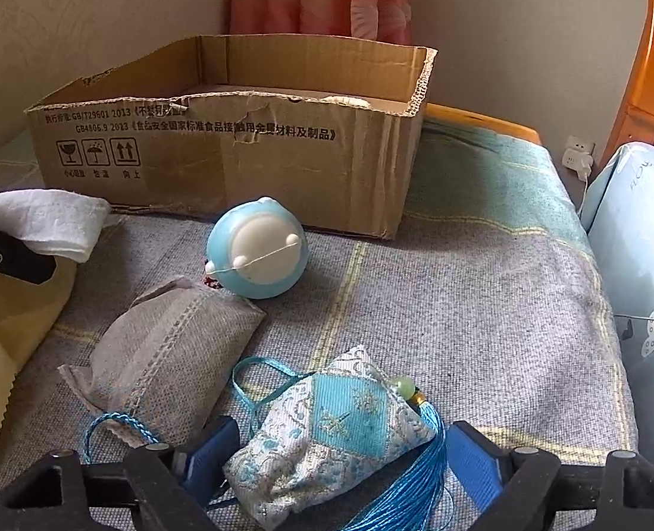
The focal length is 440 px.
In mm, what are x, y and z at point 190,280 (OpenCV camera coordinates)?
(-66, 6, 207)

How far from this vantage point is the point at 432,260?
0.237 metres

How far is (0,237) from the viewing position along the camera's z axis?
6.28 inches

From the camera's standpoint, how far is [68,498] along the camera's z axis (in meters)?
0.062

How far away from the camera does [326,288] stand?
223 millimetres

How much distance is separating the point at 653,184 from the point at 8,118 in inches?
41.94

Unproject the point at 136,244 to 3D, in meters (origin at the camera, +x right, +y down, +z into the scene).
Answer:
(-0.112, -0.015, 0.246)

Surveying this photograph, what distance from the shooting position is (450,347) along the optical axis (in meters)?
0.192

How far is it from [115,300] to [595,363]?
243 mm

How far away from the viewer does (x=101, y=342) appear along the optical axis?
0.166 meters

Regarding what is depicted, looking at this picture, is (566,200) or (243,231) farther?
(566,200)

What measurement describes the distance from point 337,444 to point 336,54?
0.387 metres

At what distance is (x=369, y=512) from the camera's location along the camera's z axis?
12.8 centimetres

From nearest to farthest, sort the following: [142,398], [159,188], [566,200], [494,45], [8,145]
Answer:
[142,398] < [159,188] < [566,200] < [8,145] < [494,45]

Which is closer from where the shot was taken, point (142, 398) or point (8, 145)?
point (142, 398)

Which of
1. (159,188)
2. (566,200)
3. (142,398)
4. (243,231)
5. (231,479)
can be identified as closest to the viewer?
(231,479)

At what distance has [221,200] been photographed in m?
0.251

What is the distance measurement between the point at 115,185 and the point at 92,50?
39.0 centimetres

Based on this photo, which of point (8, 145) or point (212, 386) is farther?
point (8, 145)

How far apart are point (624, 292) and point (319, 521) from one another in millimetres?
831

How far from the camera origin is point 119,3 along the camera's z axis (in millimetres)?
508

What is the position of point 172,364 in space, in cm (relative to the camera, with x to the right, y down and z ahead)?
(-6.0, 3.7, 16.0)

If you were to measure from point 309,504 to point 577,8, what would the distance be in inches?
50.27
